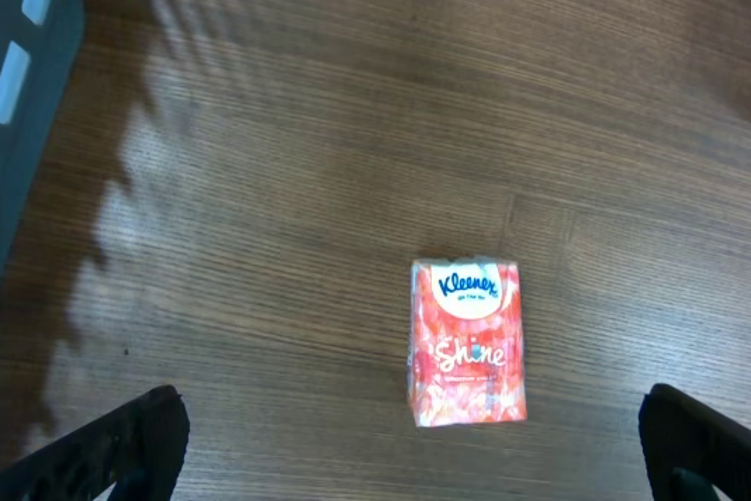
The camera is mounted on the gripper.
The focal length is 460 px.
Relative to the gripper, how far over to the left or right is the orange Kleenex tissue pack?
Right by 2.3 cm.
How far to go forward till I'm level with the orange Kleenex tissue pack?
About 9.6 cm.
